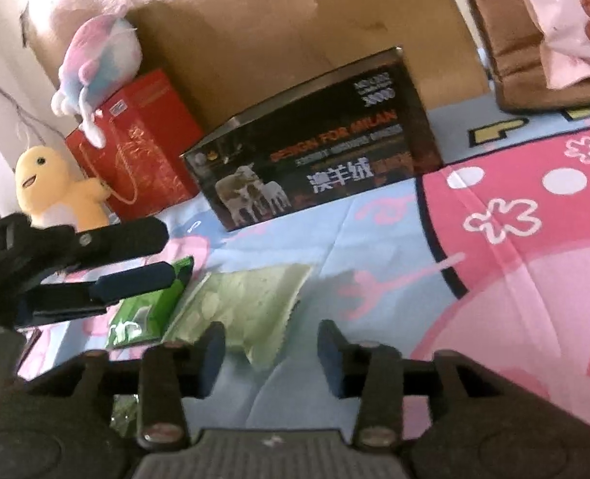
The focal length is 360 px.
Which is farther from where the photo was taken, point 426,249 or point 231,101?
point 231,101

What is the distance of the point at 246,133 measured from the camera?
0.849ft

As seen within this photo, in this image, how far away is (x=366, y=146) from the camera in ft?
0.786

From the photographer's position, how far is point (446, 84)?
0.363 m

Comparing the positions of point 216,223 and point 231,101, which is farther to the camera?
point 231,101

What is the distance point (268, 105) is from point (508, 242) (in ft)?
0.895

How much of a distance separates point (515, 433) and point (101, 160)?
0.587 m

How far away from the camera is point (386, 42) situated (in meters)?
0.365

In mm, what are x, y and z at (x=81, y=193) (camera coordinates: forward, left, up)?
(508, 344, 77)

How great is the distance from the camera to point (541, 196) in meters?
0.159

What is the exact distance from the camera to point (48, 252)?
12.7cm

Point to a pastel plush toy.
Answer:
(96, 60)

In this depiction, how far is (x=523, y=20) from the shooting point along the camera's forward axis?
0.267 m

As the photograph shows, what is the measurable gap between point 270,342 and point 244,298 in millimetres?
33

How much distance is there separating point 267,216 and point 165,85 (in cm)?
32.7

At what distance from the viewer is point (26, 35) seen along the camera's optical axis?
1.741 feet

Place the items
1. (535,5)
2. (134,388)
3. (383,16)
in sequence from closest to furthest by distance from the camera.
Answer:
(134,388) < (535,5) < (383,16)

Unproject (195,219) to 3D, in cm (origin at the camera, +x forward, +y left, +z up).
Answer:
(39.6, 11.2, 2.2)

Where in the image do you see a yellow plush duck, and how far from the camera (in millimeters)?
[57, 190], 476 millimeters
